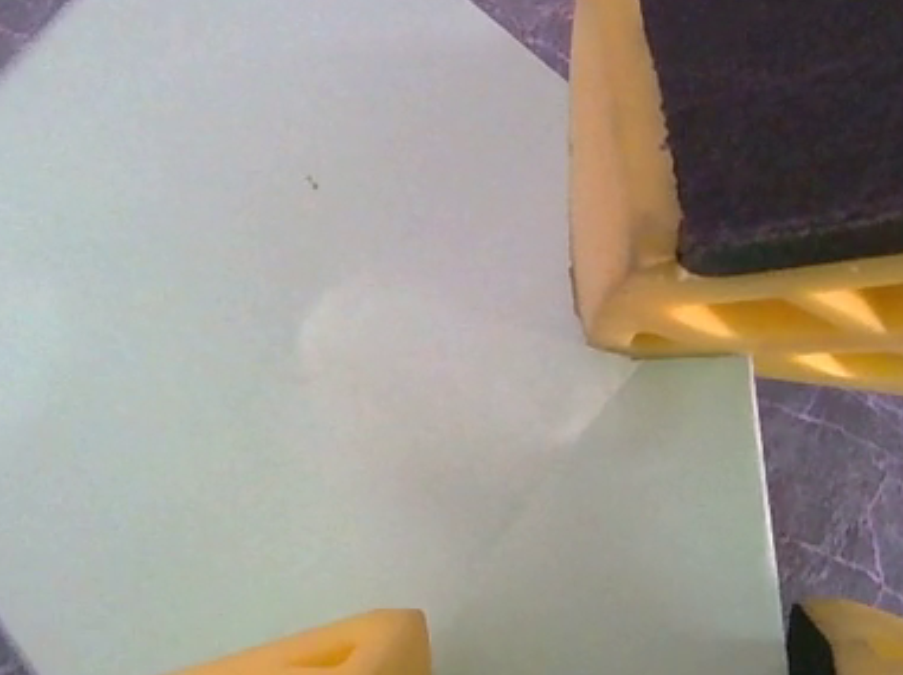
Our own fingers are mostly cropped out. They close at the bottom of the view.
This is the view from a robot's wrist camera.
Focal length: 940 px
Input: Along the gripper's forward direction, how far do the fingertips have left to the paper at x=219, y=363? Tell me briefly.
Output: 2.1 inches.
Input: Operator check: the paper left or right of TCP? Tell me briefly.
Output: The answer is left.
